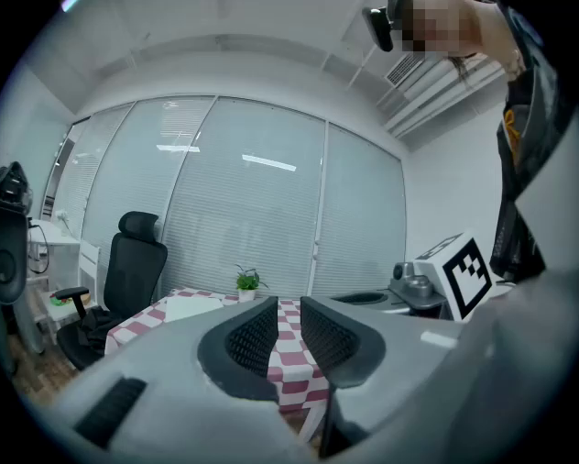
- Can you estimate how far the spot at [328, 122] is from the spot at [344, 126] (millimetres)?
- Somewhere around 203 mm.
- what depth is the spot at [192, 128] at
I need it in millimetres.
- Around 845 mm.
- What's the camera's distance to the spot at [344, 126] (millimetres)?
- Estimated at 1218 mm.
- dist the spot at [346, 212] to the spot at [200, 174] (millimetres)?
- ~1187 mm
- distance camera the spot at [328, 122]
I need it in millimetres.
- That's 1176 mm.
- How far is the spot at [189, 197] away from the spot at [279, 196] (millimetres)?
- About 655 mm.
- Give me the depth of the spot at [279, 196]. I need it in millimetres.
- Roughly 989 mm.
